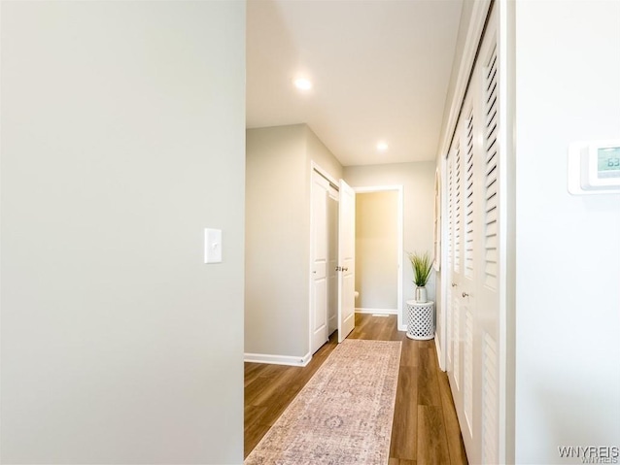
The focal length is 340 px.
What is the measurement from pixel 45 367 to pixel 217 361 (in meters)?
0.61

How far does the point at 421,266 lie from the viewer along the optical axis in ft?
15.2

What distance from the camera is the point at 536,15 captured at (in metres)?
0.77

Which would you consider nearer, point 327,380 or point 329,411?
point 329,411

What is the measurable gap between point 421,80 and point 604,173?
83.7 inches

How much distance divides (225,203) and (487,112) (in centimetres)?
107

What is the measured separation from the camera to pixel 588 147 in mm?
720

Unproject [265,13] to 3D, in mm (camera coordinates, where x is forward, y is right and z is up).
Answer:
(1844, -238, 1182)

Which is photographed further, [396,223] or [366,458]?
[396,223]

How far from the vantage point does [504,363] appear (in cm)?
87

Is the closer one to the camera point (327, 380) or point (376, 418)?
point (376, 418)

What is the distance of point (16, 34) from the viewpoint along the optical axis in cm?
57

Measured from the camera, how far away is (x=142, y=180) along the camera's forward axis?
2.79 ft

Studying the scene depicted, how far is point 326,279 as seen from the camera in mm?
4169

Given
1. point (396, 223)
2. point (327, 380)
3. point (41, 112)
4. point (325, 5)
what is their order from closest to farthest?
point (41, 112) < point (325, 5) < point (327, 380) < point (396, 223)

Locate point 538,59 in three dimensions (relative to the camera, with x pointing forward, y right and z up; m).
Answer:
(0.77, 0.51, 0.39)

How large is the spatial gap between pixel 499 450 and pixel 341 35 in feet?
6.87

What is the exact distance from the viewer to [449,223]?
293 cm

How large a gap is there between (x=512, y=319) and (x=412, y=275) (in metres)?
4.12

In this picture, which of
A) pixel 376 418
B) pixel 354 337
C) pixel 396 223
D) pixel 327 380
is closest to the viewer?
pixel 376 418

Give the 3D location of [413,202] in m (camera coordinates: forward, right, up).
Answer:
(4.90, 1.48, 0.43)

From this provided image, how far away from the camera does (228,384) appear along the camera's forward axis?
1.24 metres

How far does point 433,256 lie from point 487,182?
3.38 m
